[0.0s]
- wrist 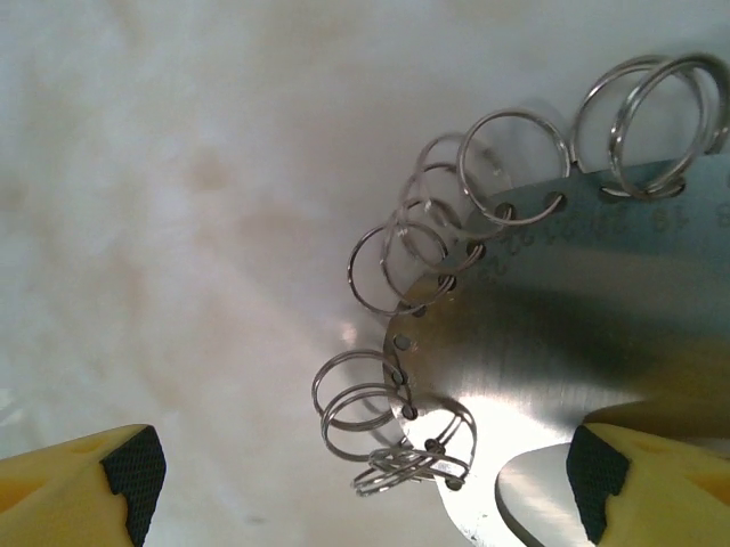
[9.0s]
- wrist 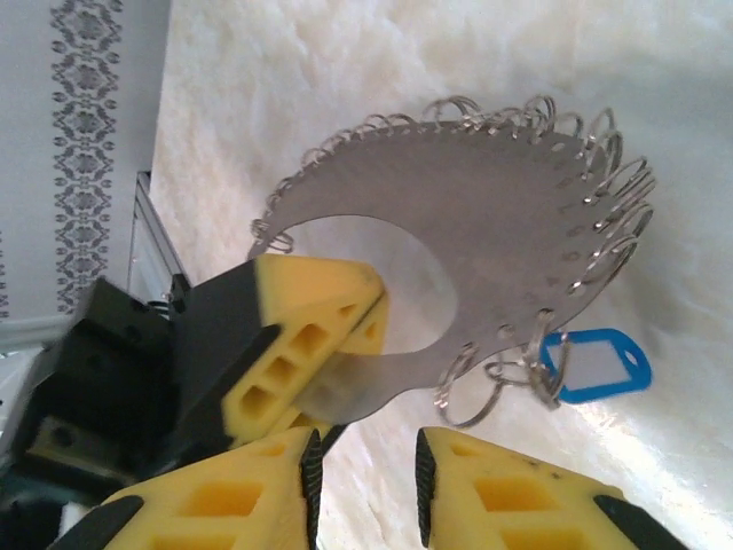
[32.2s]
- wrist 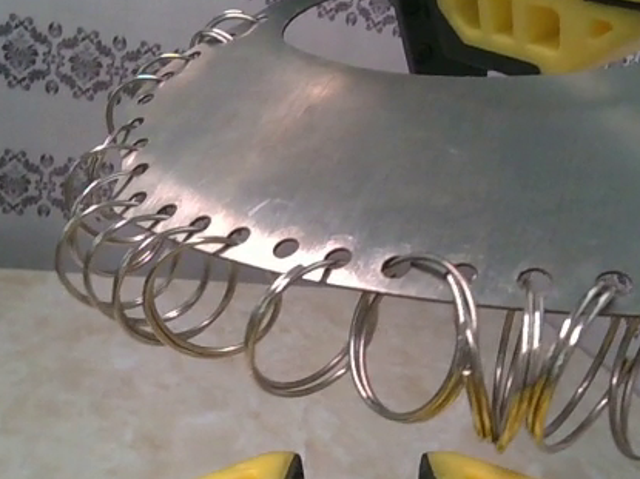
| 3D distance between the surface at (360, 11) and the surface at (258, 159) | 63.9 cm. |
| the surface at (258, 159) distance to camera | 10.7 cm. |
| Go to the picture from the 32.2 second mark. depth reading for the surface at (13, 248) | 67.9 cm. |
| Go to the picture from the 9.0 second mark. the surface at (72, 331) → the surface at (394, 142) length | 13.2 cm. |
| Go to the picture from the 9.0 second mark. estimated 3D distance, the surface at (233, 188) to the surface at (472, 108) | 26.8 cm. |
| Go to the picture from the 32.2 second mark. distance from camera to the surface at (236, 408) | 48.3 cm. |
